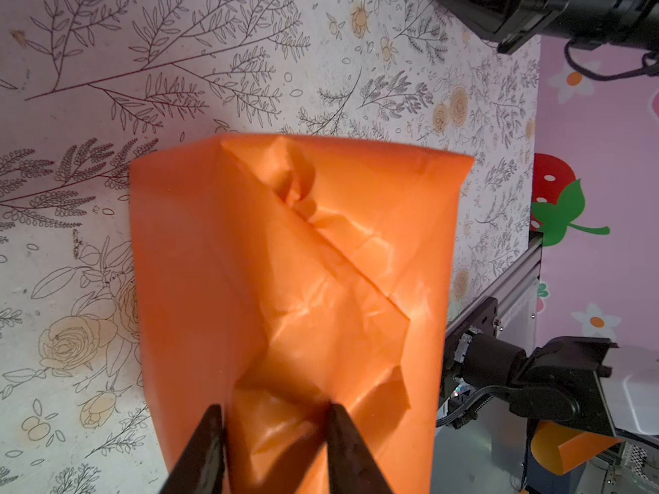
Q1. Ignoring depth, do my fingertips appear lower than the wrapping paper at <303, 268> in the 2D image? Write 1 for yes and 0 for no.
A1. 1

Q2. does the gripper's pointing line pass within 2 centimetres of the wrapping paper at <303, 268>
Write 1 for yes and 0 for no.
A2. 0

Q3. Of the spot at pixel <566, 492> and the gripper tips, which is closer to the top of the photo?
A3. the gripper tips

